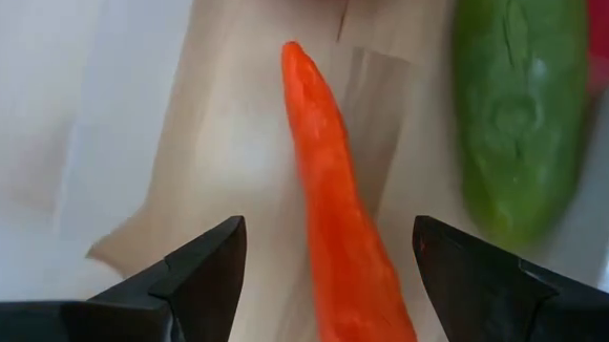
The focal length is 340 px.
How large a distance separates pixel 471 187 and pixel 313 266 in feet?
0.225

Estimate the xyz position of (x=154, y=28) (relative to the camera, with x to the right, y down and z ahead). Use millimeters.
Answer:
(-67, -64, 150)

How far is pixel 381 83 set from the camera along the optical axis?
0.153m

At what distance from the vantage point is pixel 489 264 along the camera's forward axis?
0.237 feet

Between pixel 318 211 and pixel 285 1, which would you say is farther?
pixel 285 1

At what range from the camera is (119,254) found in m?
0.152

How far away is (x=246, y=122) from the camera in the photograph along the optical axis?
152 mm

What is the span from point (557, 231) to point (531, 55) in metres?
0.065

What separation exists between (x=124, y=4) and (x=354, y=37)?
10.4 cm

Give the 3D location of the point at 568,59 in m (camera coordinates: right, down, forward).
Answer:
(0.087, -0.037, 0.113)

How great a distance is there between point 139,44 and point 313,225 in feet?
0.365

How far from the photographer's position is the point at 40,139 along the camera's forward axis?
15.0 centimetres

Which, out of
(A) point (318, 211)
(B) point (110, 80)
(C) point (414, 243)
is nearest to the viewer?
(C) point (414, 243)

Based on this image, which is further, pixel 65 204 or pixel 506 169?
pixel 65 204

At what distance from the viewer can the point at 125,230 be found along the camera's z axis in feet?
0.497

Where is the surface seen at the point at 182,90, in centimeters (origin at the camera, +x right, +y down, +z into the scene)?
(-5.5, -3.6, 15.1)

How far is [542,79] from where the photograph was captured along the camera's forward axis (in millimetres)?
113

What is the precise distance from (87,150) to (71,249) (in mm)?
45

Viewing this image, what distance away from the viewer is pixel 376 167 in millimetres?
154

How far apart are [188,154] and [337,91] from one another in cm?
7.3

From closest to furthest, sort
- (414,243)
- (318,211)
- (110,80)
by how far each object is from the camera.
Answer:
(414,243)
(318,211)
(110,80)

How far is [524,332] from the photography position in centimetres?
6.2

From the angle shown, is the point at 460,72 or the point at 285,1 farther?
the point at 285,1
